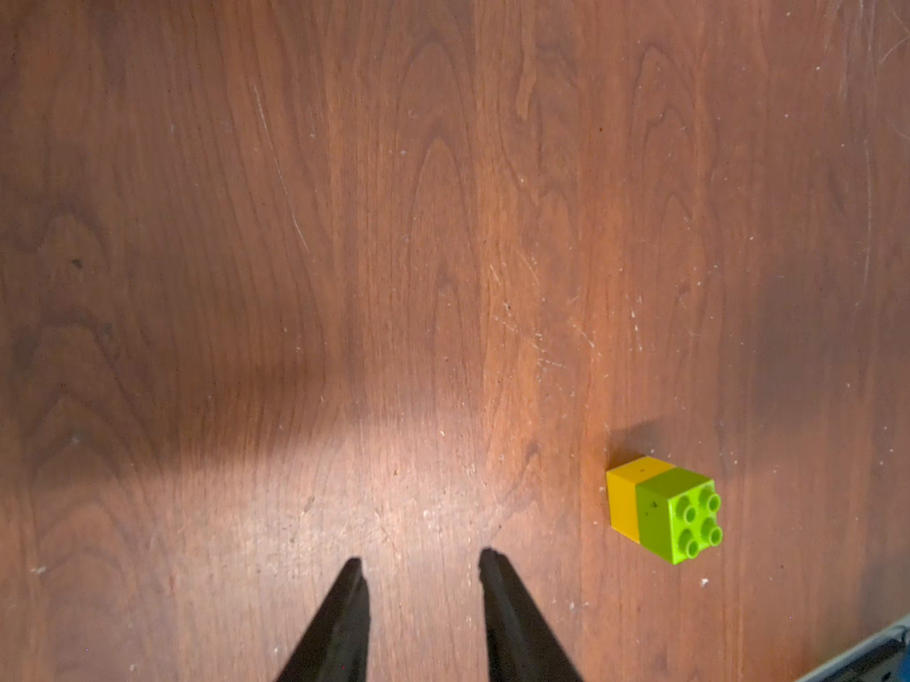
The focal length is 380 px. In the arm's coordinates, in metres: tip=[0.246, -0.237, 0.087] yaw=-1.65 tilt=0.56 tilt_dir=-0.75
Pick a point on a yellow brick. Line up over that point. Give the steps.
Yellow brick: pixel (625, 477)
Going straight down, the gripper lands at: (370, 462)
Gap right in the picture ≈ 0.133 m
Gap up in the picture ≈ -0.021 m
Picture right, in the arm's axes = (cos(yaw), sin(yaw)) = (cos(-1.65), sin(-1.65)) = (-0.079, -0.997)
Picture up, in the arm's axes = (-sin(yaw), cos(yaw)) = (0.997, -0.079)
Move = gap right · picture right + gap up · picture up = 0.133 · (-0.079, -0.997) + (-0.021) · (0.997, -0.079) = (-0.031, -0.131) m
Target = tip + move = (0.246, -0.237) + (-0.031, -0.131) = (0.215, -0.368) m
Distance to move = √((-0.031)² + (-0.131)²) = 0.135 m
Lined up before moving (within 0.02 m)? 0.135 ≥ 0.02, so no
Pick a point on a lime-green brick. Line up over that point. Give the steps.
Lime-green brick: pixel (678, 503)
Going straight down, the gripper lands at: (370, 462)
Gap right in the picture ≈ 0.141 m
Gap up in the picture ≈ -0.026 m
Picture right, in the arm's axes = (cos(yaw), sin(yaw)) = (cos(-1.65), sin(-1.65)) = (-0.079, -0.997)
Picture up, in the arm's axes = (-sin(yaw), cos(yaw)) = (0.997, -0.079)
Move = gap right · picture right + gap up · picture up = 0.141 · (-0.079, -0.997) + (-0.026) · (0.997, -0.079) = (-0.037, -0.139) m
Target = tip + move = (0.246, -0.237) + (-0.037, -0.139) = (0.209, -0.376) m
Distance to move = √((-0.037)² + (-0.139)²) = 0.144 m
Lined up before moving (within 0.02 m)? 0.144 ≥ 0.02, so no
